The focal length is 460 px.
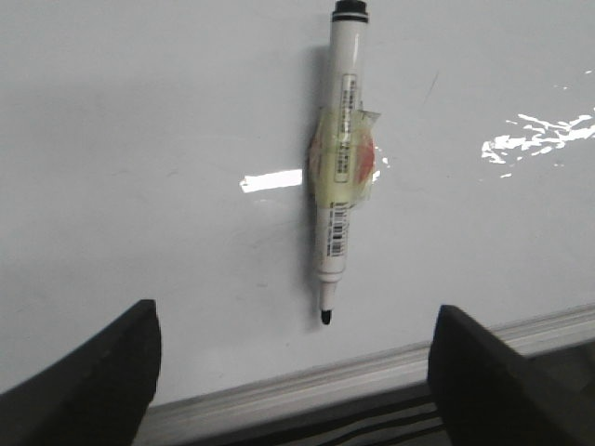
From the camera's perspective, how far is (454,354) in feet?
0.330

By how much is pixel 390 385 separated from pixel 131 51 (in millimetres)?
198

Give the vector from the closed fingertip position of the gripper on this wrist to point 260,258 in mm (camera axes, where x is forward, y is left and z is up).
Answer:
(99, 17, 7)

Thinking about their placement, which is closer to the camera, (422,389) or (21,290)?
(21,290)

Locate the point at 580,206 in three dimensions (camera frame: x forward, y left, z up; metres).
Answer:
(0.248, -0.151, -0.001)

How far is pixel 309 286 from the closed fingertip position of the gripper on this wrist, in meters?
0.106

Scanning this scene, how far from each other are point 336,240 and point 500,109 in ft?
0.363

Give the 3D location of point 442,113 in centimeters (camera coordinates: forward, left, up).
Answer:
(22.5, -7.0, 4.4)

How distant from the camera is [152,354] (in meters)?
0.106

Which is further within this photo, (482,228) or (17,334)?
(482,228)

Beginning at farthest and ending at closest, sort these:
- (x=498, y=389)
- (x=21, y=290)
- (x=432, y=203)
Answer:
(x=432, y=203) → (x=21, y=290) → (x=498, y=389)

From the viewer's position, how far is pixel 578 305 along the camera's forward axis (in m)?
0.254

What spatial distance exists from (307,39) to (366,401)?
0.180 m

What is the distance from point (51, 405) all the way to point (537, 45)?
250mm

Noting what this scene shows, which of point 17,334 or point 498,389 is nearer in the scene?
point 498,389

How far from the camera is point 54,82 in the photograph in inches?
7.53

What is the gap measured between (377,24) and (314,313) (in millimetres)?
140

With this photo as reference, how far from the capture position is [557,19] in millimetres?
231

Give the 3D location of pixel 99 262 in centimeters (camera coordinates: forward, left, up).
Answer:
(20.2, 8.7, -2.5)

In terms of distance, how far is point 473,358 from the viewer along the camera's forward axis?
0.302 feet

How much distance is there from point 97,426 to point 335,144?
138 millimetres

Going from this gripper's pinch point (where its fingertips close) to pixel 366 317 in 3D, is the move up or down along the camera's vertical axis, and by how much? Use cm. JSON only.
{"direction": "down", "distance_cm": 2.4}

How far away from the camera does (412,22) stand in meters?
0.217

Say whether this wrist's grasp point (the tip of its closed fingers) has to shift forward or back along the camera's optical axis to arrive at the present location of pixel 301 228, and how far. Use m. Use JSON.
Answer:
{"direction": "forward", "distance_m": 0.102}

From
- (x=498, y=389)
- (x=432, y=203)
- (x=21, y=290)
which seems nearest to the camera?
(x=498, y=389)

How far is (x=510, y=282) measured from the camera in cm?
24.5

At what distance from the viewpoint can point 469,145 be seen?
23.1 cm
